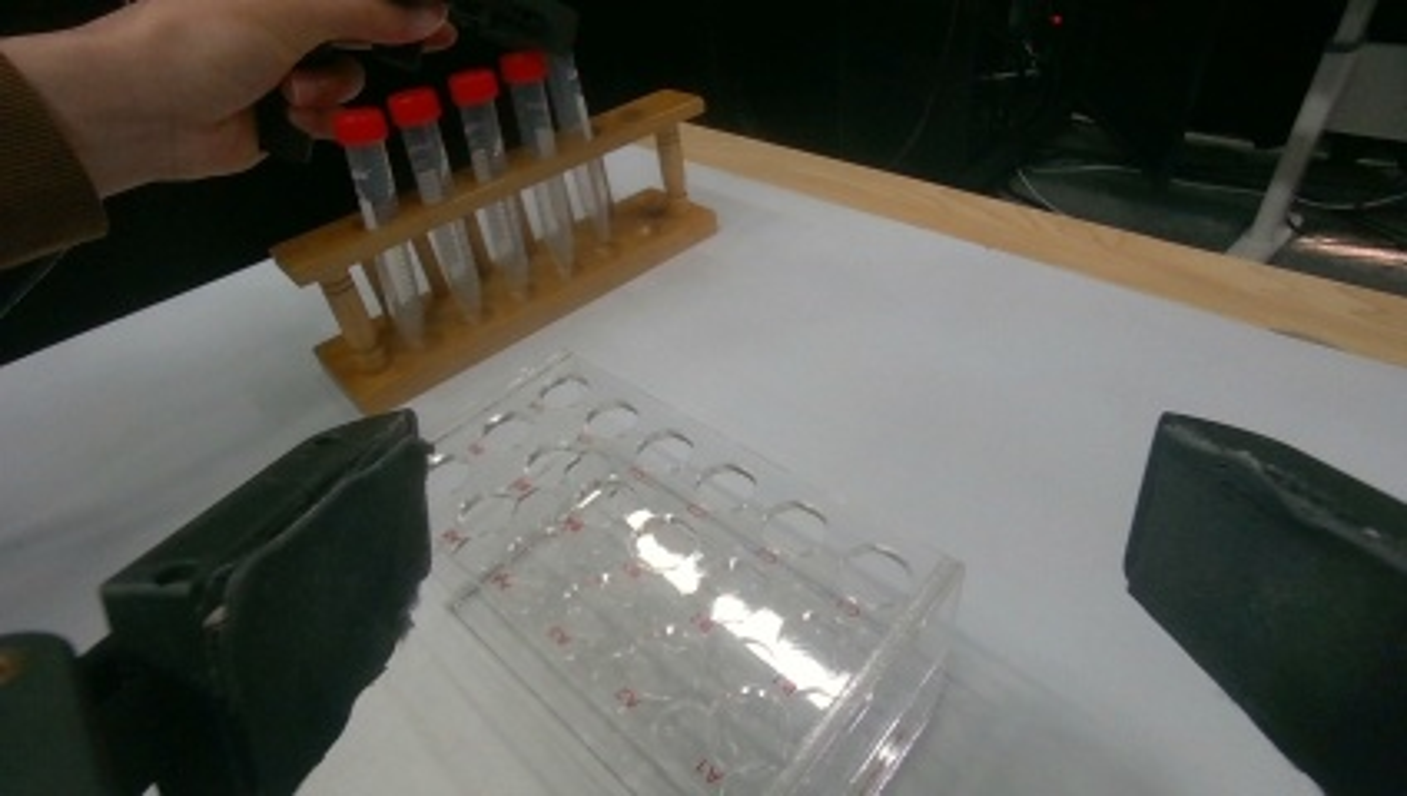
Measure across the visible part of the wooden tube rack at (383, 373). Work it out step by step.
Real size: about 8.2 cm
Edges: (489, 182), (547, 323)
Size in the image = sqrt((547 - 489)^2 + (323 - 182)^2) = 152 px
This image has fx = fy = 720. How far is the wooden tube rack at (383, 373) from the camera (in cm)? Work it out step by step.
Distance from the camera = focal length * real size / size in the image = 720 * 8.2 / 152 = 38.8 cm
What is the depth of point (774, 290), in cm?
40.5
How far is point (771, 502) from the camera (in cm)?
19.4
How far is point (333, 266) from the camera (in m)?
0.32
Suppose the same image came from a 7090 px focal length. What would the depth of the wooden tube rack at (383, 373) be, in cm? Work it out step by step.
Distance from the camera = focal length * real size / size in the image = 7090 * 8.2 / 152 = 382.5 cm
